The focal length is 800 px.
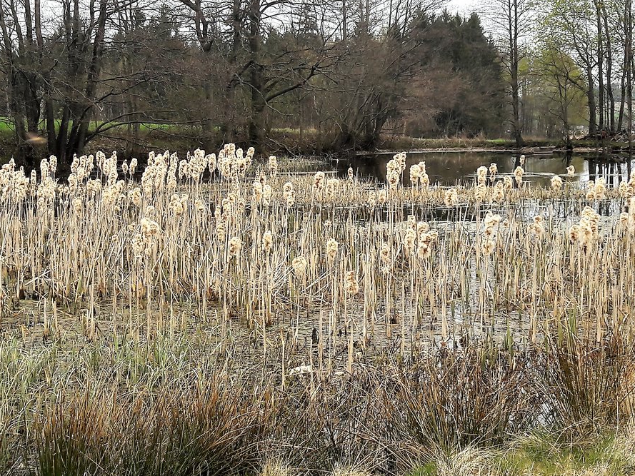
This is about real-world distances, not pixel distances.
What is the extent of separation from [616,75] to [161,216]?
107 ft

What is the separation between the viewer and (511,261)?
831 cm

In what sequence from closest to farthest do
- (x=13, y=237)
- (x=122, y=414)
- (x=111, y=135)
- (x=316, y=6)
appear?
1. (x=122, y=414)
2. (x=13, y=237)
3. (x=111, y=135)
4. (x=316, y=6)

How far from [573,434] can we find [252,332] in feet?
8.90

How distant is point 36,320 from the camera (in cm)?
624

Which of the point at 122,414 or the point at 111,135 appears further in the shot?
the point at 111,135

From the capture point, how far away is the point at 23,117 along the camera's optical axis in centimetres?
2170

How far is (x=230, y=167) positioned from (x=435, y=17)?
115ft

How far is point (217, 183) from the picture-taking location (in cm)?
1734

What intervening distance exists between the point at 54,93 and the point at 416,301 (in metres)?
15.7

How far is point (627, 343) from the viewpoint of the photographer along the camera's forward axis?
4.78m

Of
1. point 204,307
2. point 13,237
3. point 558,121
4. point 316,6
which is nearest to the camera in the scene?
point 204,307

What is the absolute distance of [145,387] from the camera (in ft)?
14.5

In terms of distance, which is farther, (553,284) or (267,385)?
(553,284)

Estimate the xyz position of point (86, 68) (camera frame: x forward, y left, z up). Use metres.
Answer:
(21.02, 6.16, 4.49)

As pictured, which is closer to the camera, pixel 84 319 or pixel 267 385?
pixel 267 385

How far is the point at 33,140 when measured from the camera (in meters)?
21.6

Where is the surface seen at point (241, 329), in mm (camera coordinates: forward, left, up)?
(6188, 599, -712)

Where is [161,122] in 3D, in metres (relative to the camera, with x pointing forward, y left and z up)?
(22.80, 4.51, 3.32)

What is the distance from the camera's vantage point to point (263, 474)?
367 cm

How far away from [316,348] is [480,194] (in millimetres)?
4872

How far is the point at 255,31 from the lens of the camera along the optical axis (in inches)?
1118

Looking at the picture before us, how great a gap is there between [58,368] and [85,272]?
2505 millimetres
